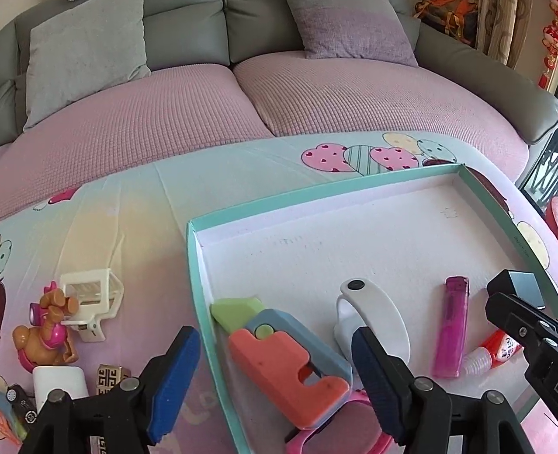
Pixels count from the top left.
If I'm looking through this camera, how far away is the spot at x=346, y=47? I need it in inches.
around 24.3 in
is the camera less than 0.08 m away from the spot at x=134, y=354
no
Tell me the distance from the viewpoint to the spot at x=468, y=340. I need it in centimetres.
around 15.2 cm
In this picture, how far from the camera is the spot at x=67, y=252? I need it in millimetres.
around 202 mm
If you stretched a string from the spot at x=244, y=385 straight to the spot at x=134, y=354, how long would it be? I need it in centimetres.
around 8.1 cm
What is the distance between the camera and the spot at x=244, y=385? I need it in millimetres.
around 141 mm
